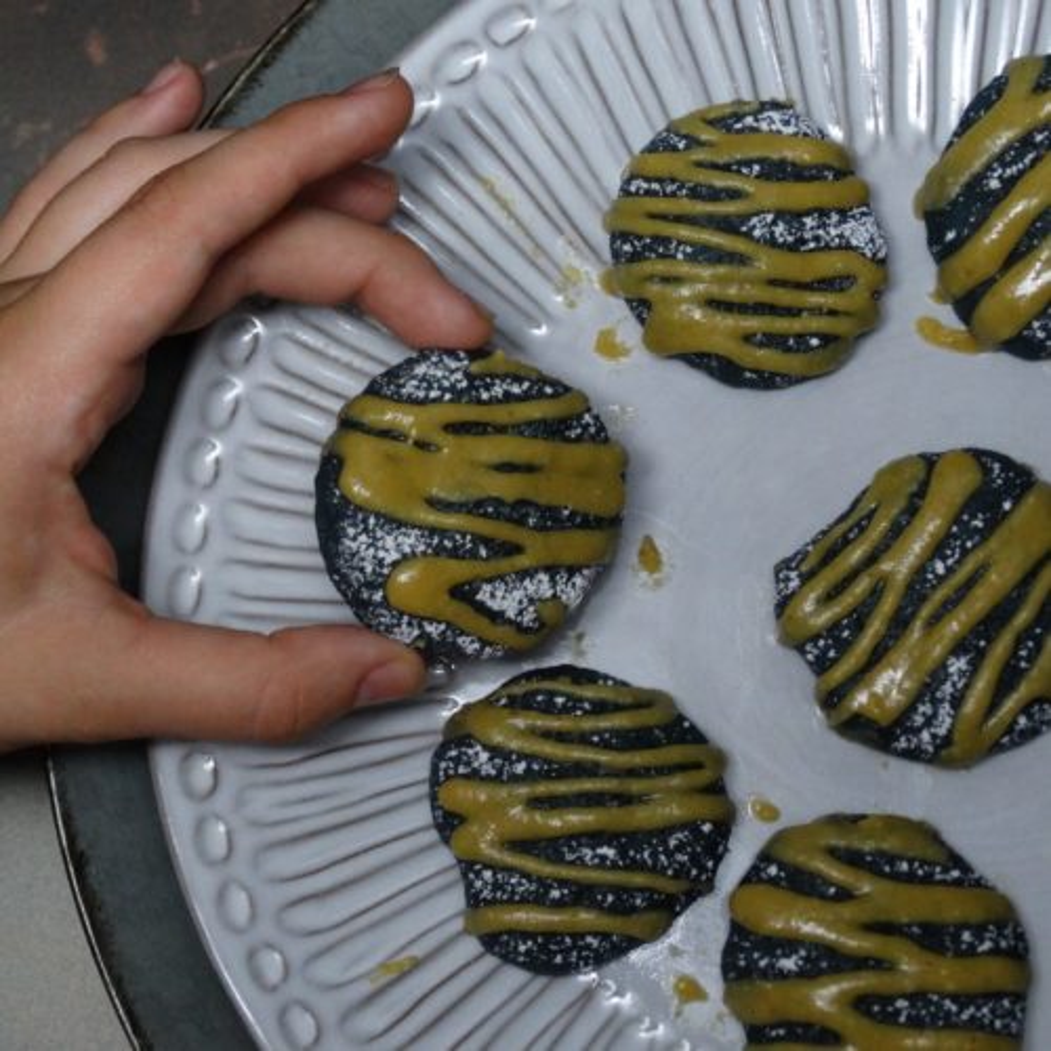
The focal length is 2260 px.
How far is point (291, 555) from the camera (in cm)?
44.1
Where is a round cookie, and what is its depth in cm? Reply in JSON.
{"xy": [576, 816], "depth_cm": 41.4}
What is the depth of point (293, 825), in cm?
43.2
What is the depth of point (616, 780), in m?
0.42
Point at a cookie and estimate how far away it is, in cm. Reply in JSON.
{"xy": [467, 503], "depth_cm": 41.2}
